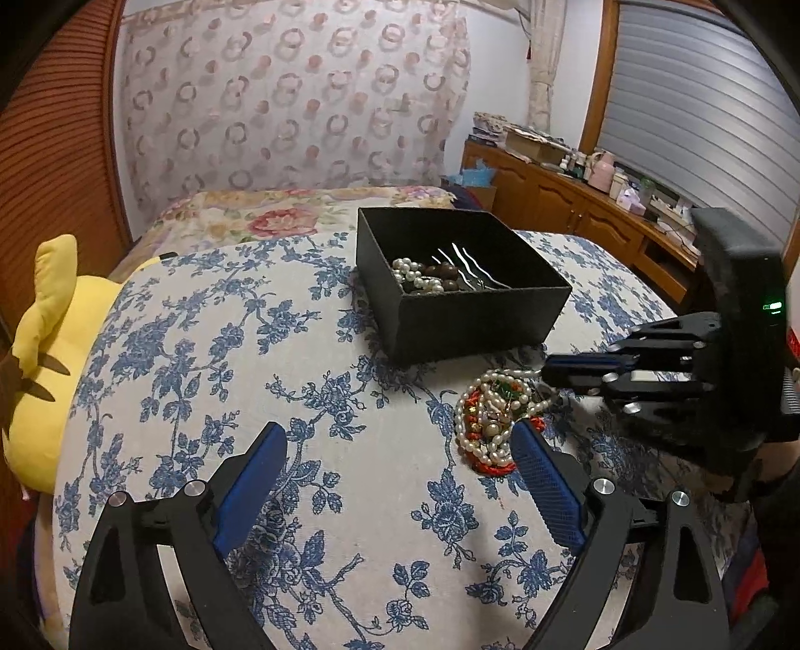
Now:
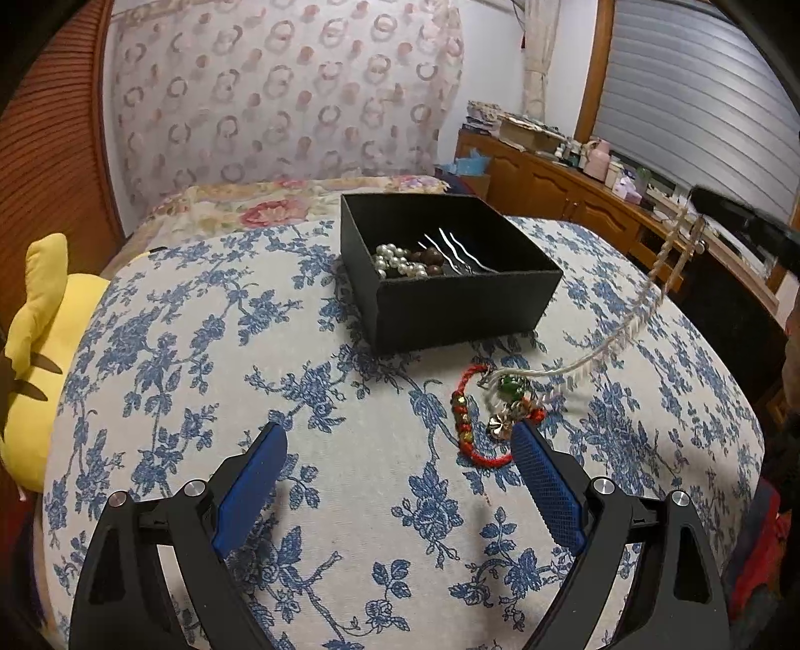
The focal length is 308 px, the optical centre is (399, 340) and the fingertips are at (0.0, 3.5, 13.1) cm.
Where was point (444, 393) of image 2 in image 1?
[458, 403]
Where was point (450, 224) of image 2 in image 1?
[463, 239]
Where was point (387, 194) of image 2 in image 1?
[402, 208]
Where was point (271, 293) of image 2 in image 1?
[289, 303]
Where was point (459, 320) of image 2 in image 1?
[473, 333]
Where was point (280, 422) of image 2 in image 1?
[300, 429]
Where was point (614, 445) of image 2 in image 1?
[619, 453]
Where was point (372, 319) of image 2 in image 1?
[391, 331]
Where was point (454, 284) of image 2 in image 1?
[469, 299]
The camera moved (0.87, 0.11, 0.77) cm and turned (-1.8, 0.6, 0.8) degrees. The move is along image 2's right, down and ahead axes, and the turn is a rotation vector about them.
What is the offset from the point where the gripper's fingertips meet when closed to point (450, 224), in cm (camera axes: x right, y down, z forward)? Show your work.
Match in image 1: (463, 239)
Lens distortion: small
Without the rotation = (463, 239) rotated by (1.8, -0.6, -0.8) degrees = (459, 228)
Disparity in x = 459 - 450 = 9 px, too small to triangulate
Depth ≈ 26.8 cm
Right of the camera ≈ 4.7 cm
Down from the camera ≈ -10.8 cm
Offset = (right, down, depth) - fingertips = (4.7, -10.8, 26.8) - (0.0, 3.5, 13.1) = (4.7, -14.3, 13.7) cm
Between the fingers? no
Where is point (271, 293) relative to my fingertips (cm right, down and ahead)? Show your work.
Match in image 1: (289, 303)
Lens distortion: too large to triangulate
Depth ≈ 21.9 cm
Right of the camera ≈ -9.8 cm
Down from the camera ≈ -3.6 cm
Offset = (right, down, depth) - fingertips = (-9.8, -3.6, 21.9) - (0.0, 3.5, 13.1) = (-9.8, -7.1, 8.8) cm
Between the fingers? no
